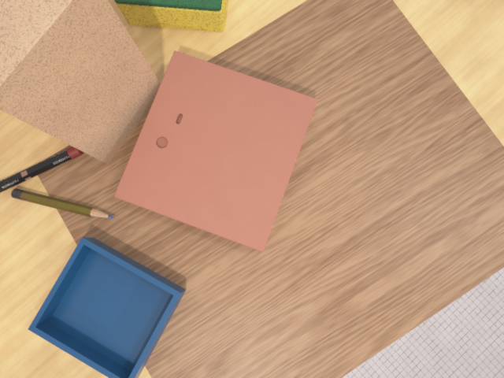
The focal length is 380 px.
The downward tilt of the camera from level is 82 deg.
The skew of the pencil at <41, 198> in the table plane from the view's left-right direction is 14 deg.
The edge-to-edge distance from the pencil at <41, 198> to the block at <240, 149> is 1.8 centimeters.
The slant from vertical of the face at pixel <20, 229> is 90 deg.
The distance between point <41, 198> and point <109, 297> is 10.9 centimeters.
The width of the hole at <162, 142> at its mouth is 1.0 centimeters.
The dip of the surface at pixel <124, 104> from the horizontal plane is 90 deg.
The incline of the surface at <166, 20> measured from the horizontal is 90 deg.
